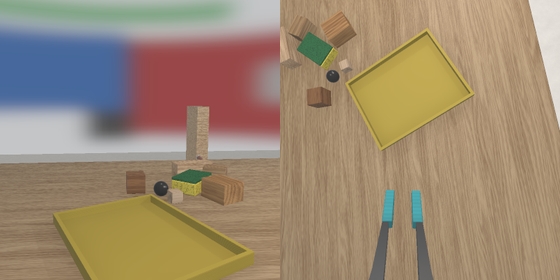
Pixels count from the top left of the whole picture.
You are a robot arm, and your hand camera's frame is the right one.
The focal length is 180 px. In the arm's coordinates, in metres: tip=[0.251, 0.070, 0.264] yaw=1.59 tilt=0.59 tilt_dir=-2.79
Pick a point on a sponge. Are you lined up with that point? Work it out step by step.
Sponge: at (317, 50)
Where the gripper would land: (429, 161)
Offset right in the picture ≈ -0.274 m
Offset up in the picture ≈ 0.261 m
Picture right, in the arm's axes = (cos(yaw), sin(yaw)) = (cos(1.59), sin(1.59)) = (-0.019, 1.000)
Picture up, in the arm's axes = (-sin(yaw), cos(yaw)) = (-1.000, -0.019)
Move = offset right * picture right + offset up * picture up = -0.274 * (-0.019, 1.000) + 0.261 * (-1.000, -0.019) = (-0.256, -0.279) m
New position = tip + move = (0.251, 0.070) + (-0.256, -0.279) = (-0.005, -0.209) m
Length of the move = sqrt((-0.256)^2 + (-0.279)^2) = 0.379 m
Lined up (within 0.02 m)? 0.379 >= 0.02, so no
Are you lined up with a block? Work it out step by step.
Block: at (345, 66)
Where the gripper would land: (429, 161)
Offset right in the picture ≈ -0.200 m
Offset up in the picture ≈ 0.218 m
Picture right, in the arm's axes = (cos(yaw), sin(yaw)) = (cos(1.59), sin(1.59)) = (-0.019, 1.000)
Picture up, in the arm's axes = (-sin(yaw), cos(yaw)) = (-1.000, -0.019)
Move = offset right * picture right + offset up * picture up = -0.200 * (-0.019, 1.000) + 0.218 * (-1.000, -0.019) = (-0.214, -0.204) m
New position = tip + move = (0.251, 0.070) + (-0.214, -0.204) = (0.037, -0.134) m
Length of the move = sqrt((-0.214)^2 + (-0.204)^2) = 0.296 m
Lined up (within 0.02 m)? 0.296 >= 0.02, so no
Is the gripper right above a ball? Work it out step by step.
Ball: at (332, 76)
Where the gripper would land: (429, 161)
Offset right in the picture ≈ -0.230 m
Offset up in the picture ≈ 0.193 m
Picture right, in the arm's axes = (cos(yaw), sin(yaw)) = (cos(1.59), sin(1.59)) = (-0.019, 1.000)
Picture up, in the arm's axes = (-sin(yaw), cos(yaw)) = (-1.000, -0.019)
Move = offset right * picture right + offset up * picture up = -0.230 * (-0.019, 1.000) + 0.193 * (-1.000, -0.019) = (-0.189, -0.234) m
New position = tip + move = (0.251, 0.070) + (-0.189, -0.234) = (0.062, -0.164) m
Length of the move = sqrt((-0.189)^2 + (-0.234)^2) = 0.301 m
Lined up (within 0.02 m)? 0.301 >= 0.02, so no
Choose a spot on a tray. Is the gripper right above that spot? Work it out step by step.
Tray: at (407, 89)
Where the gripper would land: (429, 161)
Offset right in the picture ≈ -0.050 m
Offset up in the picture ≈ 0.160 m
Picture right, in the arm's axes = (cos(yaw), sin(yaw)) = (cos(1.59), sin(1.59)) = (-0.019, 1.000)
Picture up, in the arm's axes = (-sin(yaw), cos(yaw)) = (-1.000, -0.019)
Move = offset right * picture right + offset up * picture up = -0.050 * (-0.019, 1.000) + 0.160 * (-1.000, -0.019) = (-0.159, -0.053) m
New position = tip + move = (0.251, 0.070) + (-0.159, -0.053) = (0.092, 0.017) m
Length of the move = sqrt((-0.159)^2 + (-0.053)^2) = 0.168 m
Lined up (within 0.02 m)? 0.168 >= 0.02, so no
